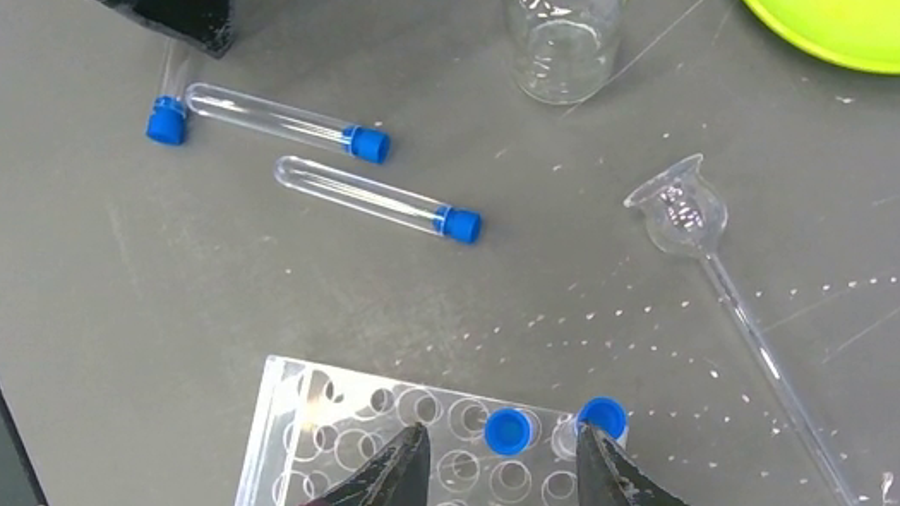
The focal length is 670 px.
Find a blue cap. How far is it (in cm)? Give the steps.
Position in the image: (167, 126)
Edges: (166, 96), (166, 144)
Apparent span = 144 - 96 = 48 px
True span ≈ 2.0 cm
Distance = focal length × true span / apparent span = 670 × 2.0 / 48 = 27.9 cm
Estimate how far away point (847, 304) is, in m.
0.274
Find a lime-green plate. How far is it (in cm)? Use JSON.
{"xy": [871, 4], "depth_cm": 27.8}
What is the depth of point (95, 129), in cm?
28.7
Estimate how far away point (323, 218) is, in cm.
28.1
